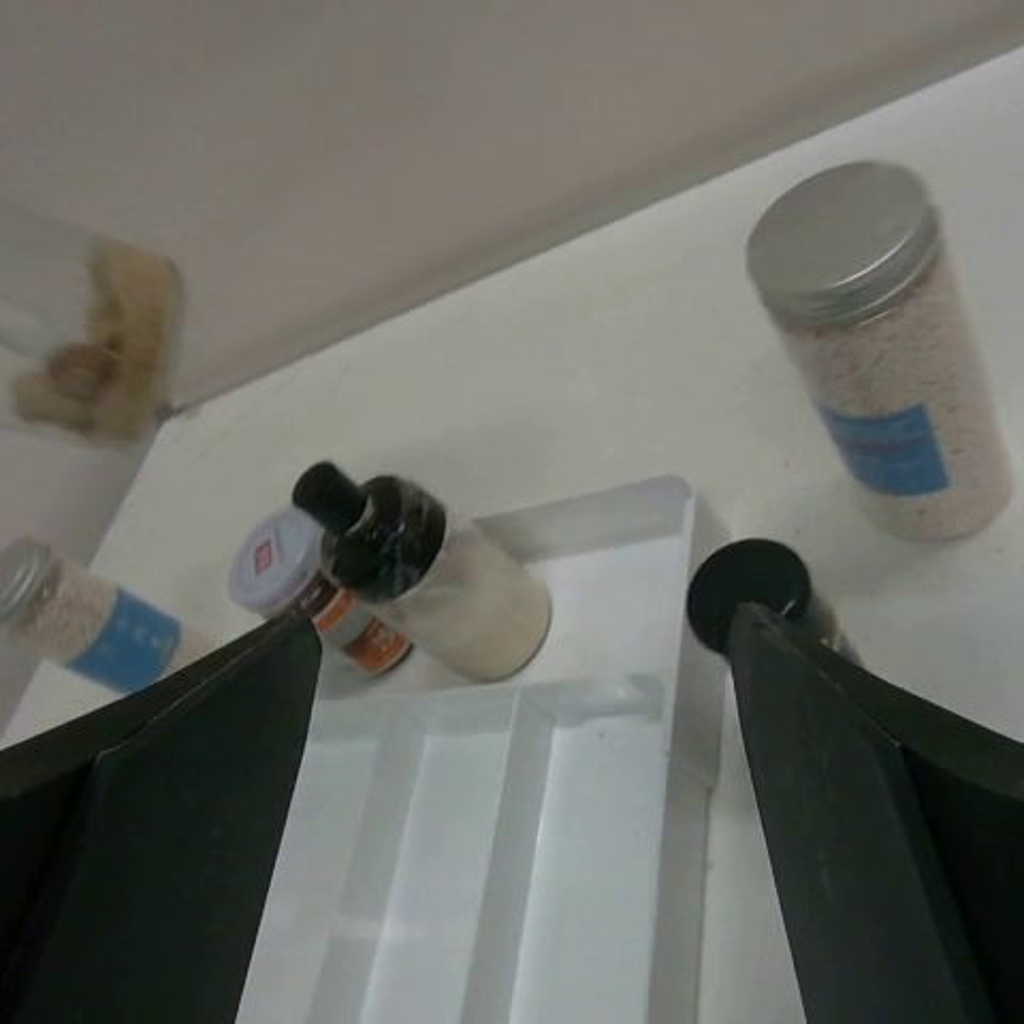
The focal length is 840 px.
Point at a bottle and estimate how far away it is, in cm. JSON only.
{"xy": [421, 564], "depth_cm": 37.2}
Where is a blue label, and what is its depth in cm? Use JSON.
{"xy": [131, 651], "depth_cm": 53.0}
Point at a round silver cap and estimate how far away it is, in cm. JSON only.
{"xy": [848, 240], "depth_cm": 25.6}
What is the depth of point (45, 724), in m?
0.687
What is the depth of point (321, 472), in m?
0.358
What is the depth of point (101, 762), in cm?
8.2
